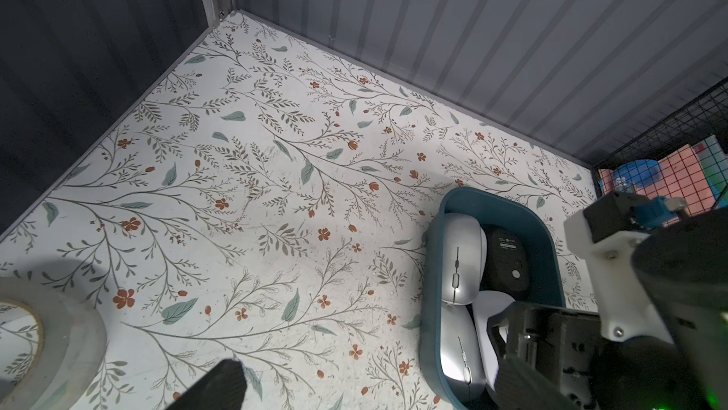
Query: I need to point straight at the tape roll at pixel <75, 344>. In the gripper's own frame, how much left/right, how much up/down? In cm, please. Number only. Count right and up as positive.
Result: (-23.1, -9.2)
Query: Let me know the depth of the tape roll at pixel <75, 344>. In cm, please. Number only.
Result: 21.3
